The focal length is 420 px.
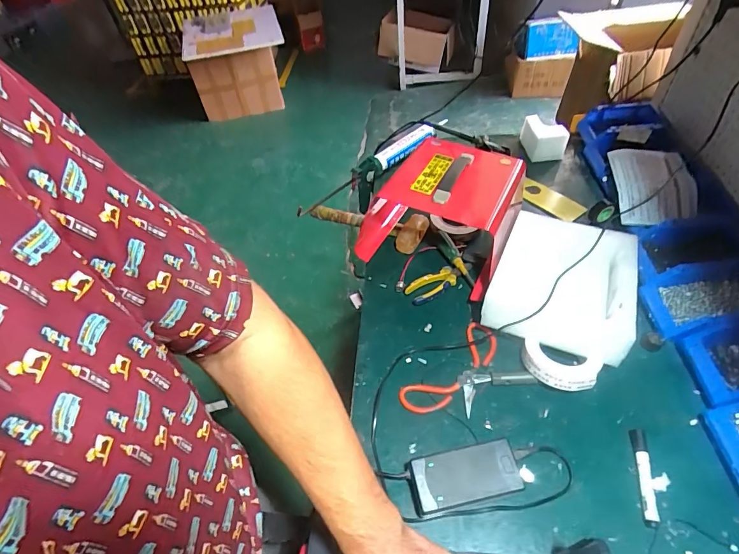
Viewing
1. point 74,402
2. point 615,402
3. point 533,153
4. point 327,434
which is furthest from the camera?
point 533,153

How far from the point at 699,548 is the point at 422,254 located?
2.054ft

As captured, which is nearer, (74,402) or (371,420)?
(74,402)

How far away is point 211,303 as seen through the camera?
286mm

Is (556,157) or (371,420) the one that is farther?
(556,157)

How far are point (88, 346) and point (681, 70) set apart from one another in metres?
1.27

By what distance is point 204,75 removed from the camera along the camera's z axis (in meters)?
2.41

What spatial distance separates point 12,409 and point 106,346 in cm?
5.7

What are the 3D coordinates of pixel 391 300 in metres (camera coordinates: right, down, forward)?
(0.045, 0.047, 0.844)

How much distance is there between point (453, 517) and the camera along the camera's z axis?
58.3 centimetres

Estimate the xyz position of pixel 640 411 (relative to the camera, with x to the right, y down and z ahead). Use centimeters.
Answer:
(42.8, 21.2, 65.6)

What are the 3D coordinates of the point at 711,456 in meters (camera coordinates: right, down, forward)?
(0.495, 0.260, 0.602)

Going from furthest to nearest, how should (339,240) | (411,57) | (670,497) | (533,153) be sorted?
(411,57), (339,240), (533,153), (670,497)

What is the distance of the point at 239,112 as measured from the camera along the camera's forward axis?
262.6 cm

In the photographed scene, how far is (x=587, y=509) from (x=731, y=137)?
1270 mm

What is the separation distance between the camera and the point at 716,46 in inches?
35.05

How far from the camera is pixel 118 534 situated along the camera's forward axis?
0.640 ft

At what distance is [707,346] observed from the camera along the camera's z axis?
26.68 inches

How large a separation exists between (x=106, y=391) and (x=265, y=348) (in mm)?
132

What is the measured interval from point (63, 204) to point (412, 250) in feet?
2.46

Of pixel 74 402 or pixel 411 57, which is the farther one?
pixel 411 57

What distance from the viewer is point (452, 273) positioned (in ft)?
2.80

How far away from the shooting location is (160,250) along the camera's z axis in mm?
252
